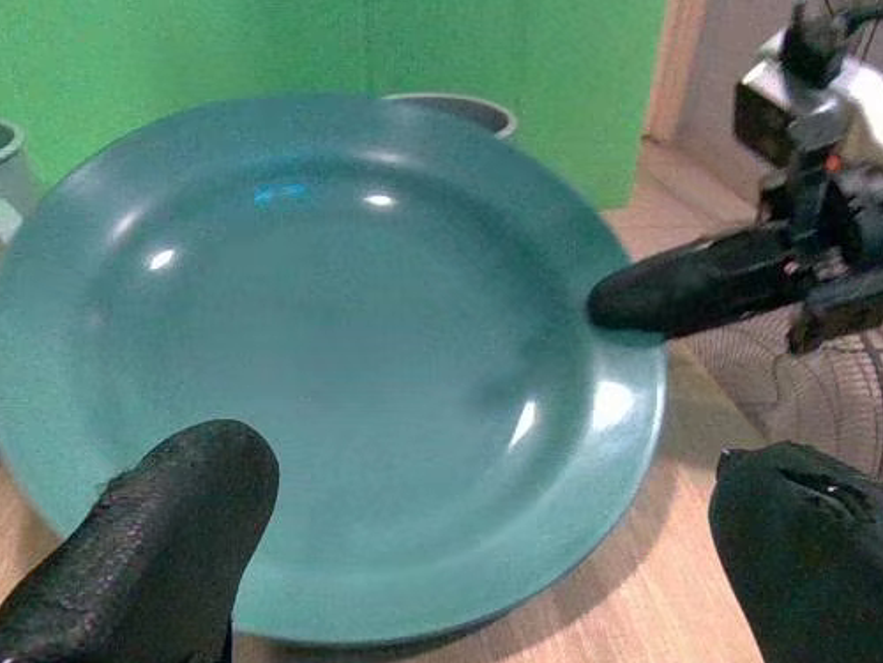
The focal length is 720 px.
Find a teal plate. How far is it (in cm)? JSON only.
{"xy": [350, 276], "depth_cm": 28.1}
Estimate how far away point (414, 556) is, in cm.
21.6
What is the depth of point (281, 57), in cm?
37.0
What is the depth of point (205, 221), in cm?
27.3
